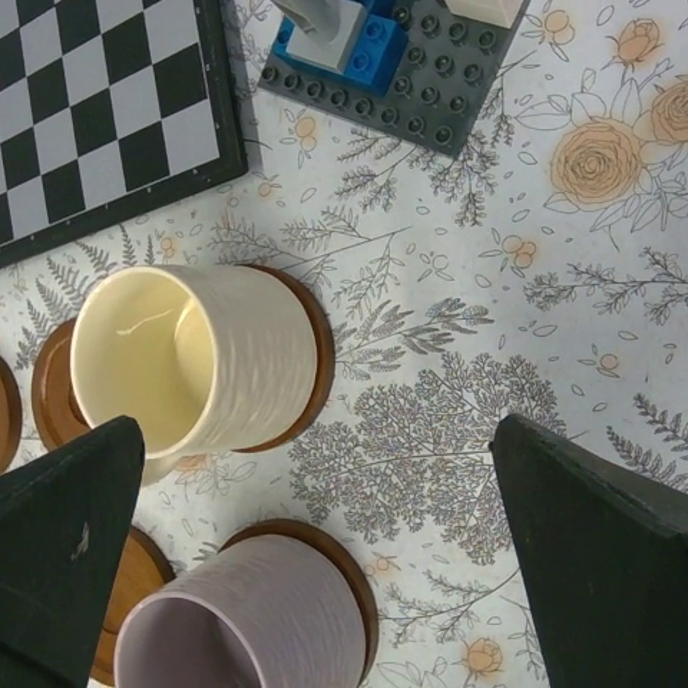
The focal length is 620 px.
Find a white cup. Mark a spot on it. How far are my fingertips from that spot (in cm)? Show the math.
Where the fingertips would meet: pixel (317, 427), depth ≈ 14.9 cm
White cup: pixel (228, 357), depth ≈ 27.0 cm
Forward = object depth − fingertip depth = 27.0 − 14.9 = 12.1 cm
Right of the fingertips ≈ -3.9 cm
Down from the fingertips ≈ -1.5 cm
Total distance = √(forward² + right² + down²) = √(12.1² + (-3.9)² + (-1.5)²) = 12.8 cm
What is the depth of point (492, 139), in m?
0.307
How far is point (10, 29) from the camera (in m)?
0.432
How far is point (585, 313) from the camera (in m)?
0.290
